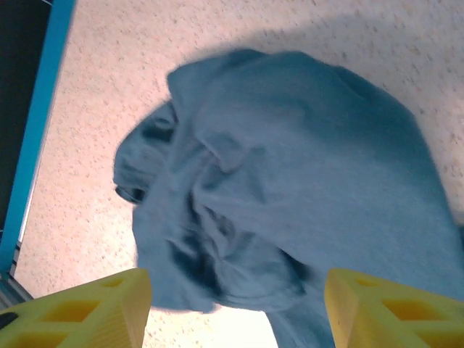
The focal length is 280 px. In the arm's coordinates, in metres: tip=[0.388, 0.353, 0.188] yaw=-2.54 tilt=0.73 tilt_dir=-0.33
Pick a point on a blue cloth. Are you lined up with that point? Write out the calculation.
Blue cloth: pixel (279, 170)
Where the gripper would land if lowered straight down: (322, 239)
Error right in the image ≈ -0.022 m
Error up in the image ≈ 0.051 m
Image right, in the arm's axes = (cos(yaw), sin(yaw)) = (cos(-2.54), sin(-2.54)) = (-0.824, -0.566)
Image up, in the arm's axes = (-sin(yaw), cos(yaw)) = (0.566, -0.824)
Move = error right * image right + error up * image up = -0.022 * (-0.824, -0.566) + 0.051 * (0.566, -0.824) = (0.047, -0.030) m
Goal = tip + move = (0.388, 0.353) + (0.047, -0.030) = (0.435, 0.323) m
Distance to move = sqrt(0.047^2 + (-0.030)^2) = 0.056 m
Lined up (within 0.02 m)? 0.056 >= 0.02, so no
